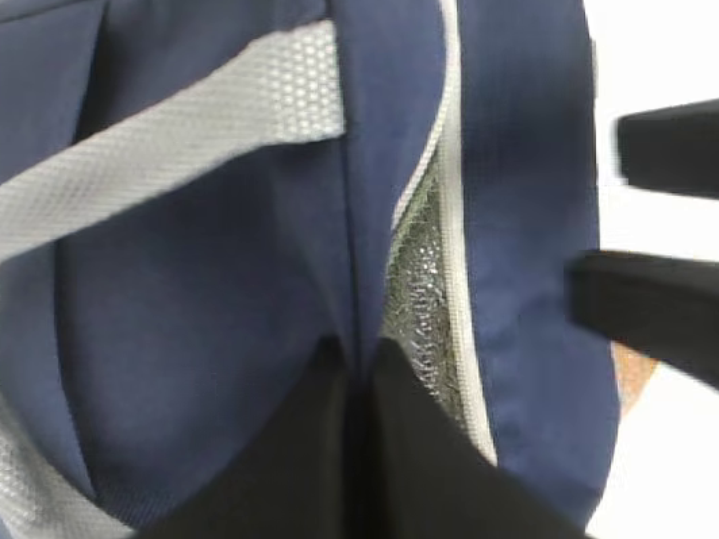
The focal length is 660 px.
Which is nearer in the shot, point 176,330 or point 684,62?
point 176,330

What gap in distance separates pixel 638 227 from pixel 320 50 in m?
0.338

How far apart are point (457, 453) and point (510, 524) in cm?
1.6

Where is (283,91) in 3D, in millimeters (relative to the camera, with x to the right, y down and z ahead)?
(-12, -28, 104)

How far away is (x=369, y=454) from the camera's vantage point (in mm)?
101

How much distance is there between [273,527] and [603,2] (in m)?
0.395

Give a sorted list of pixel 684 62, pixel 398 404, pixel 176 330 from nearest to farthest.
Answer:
pixel 398 404 → pixel 176 330 → pixel 684 62

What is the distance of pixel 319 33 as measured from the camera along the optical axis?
0.332ft

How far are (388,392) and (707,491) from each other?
43.4cm

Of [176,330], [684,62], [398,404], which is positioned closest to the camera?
[398,404]

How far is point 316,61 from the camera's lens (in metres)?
0.102

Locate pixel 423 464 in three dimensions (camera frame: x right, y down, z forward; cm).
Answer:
(0.7, 2.2, 7.9)

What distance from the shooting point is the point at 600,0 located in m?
0.381

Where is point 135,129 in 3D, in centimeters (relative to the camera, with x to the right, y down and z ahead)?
(-3.9, -2.5, 11.5)

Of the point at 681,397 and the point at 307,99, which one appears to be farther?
the point at 681,397

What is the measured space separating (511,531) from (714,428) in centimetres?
44.9

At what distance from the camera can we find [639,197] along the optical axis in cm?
39.4

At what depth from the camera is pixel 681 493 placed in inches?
17.21

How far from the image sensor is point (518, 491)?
74mm

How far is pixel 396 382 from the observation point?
0.100 meters

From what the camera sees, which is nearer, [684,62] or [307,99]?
[307,99]

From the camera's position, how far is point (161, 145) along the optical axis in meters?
0.114

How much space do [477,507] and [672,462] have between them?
417 mm
